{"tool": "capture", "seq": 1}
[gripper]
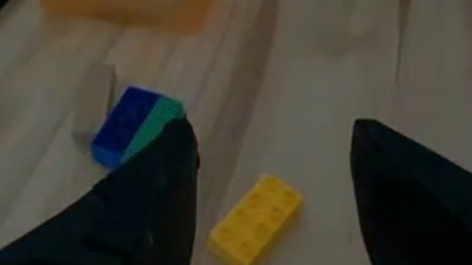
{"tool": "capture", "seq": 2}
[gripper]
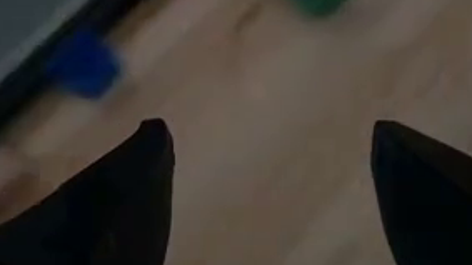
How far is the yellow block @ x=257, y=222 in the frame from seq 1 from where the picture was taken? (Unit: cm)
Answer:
35.4 cm
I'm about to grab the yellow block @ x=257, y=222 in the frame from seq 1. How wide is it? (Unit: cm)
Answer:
3.5 cm
